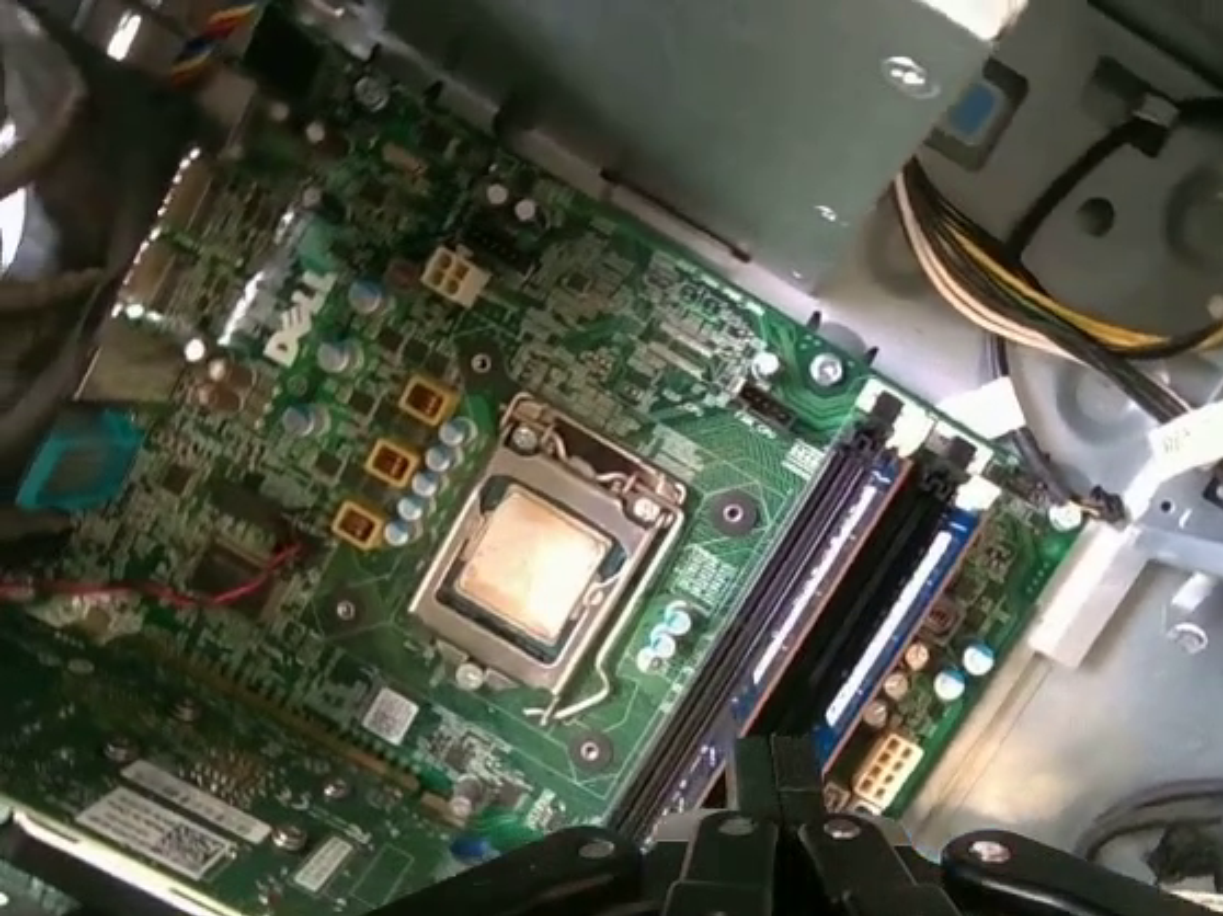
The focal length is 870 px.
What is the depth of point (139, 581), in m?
0.230
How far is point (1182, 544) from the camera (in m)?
0.205
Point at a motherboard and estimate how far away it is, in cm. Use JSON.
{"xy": [286, 439], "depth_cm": 22.4}
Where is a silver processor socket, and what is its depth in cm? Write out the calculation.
Pixel: (531, 564)
Endpoints: (480, 663), (608, 443)
Size in pixels = sqrt((608 - 480)^2 + (663 - 443)^2) = 255 px
Physical size ≈ 6.7 cm
Depth = focal length * physical size / size in pixels = 870 * 6.7 / 255 = 22.9 cm
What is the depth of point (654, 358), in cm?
22.0
